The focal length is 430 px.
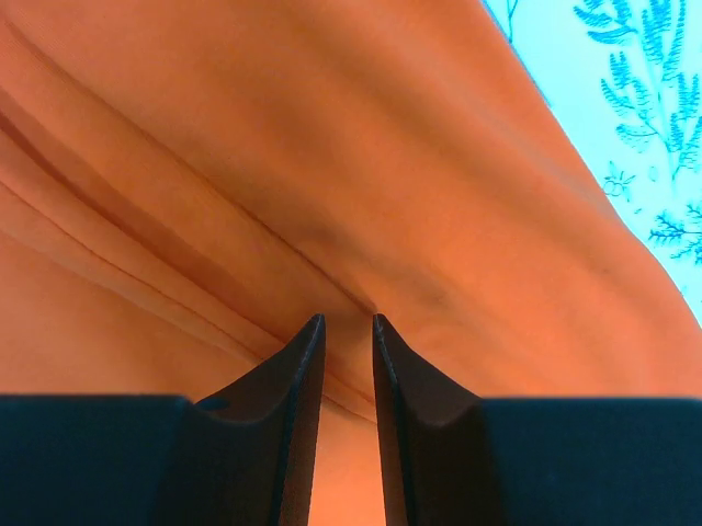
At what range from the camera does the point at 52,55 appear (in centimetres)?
10.5

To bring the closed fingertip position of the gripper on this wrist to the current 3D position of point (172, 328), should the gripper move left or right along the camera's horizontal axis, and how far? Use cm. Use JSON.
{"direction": "left", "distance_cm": 5.6}

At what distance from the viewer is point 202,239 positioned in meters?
0.132

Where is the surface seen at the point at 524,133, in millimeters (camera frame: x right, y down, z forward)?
(57, -44, 140)

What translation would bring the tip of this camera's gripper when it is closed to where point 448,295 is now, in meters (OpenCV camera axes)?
(0.036, -0.009, 0.003)

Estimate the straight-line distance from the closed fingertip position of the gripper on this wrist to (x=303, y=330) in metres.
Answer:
0.027

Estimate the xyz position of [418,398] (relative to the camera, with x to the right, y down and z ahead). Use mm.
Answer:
(12, 23, 77)

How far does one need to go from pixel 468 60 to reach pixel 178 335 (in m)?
0.125

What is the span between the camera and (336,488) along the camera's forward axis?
178 mm

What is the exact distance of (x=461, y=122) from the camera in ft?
0.424

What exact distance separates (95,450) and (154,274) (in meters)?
0.104

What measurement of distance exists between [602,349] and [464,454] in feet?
0.551

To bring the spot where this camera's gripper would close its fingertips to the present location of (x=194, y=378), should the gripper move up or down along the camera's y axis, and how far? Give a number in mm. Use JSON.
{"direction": "down", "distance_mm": 19}

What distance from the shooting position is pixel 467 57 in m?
0.128

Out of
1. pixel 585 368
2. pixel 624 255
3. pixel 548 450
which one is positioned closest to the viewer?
pixel 548 450

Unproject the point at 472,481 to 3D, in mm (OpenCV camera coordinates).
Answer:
(11, 20, 41)

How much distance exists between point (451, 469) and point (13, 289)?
0.134m

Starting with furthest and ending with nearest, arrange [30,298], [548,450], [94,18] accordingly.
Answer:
[30,298]
[94,18]
[548,450]

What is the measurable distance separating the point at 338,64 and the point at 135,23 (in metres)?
0.052

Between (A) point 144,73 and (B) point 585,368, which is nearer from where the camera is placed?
(A) point 144,73

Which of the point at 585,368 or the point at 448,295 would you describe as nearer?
the point at 448,295

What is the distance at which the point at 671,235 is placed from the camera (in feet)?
0.571

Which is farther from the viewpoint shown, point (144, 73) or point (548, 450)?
point (144, 73)

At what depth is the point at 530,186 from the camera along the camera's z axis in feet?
0.472

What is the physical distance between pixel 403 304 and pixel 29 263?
0.115m

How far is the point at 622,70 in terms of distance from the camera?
14.4 centimetres

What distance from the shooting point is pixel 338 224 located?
5.31 inches
